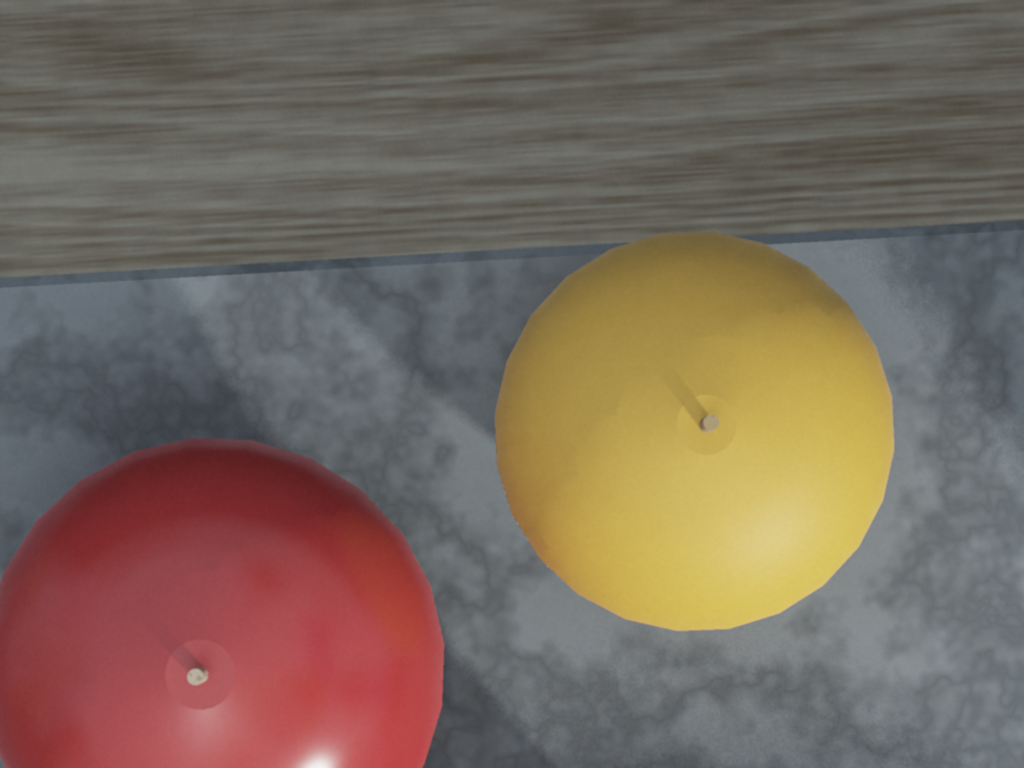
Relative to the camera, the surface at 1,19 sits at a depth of 1.242m.
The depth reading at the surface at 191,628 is 0.544m.
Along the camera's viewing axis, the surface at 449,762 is 0.613m out.
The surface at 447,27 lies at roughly 1.244m from the camera.
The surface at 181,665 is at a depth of 0.543m.
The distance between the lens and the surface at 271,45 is 1.243m.
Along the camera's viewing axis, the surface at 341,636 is 0.549m out.
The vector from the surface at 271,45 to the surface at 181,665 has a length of 0.720m.
